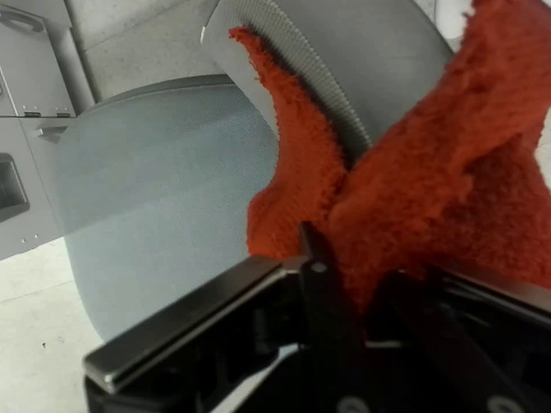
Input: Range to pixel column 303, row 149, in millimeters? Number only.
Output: 163
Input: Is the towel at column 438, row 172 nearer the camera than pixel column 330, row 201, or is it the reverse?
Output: towel at column 438, row 172
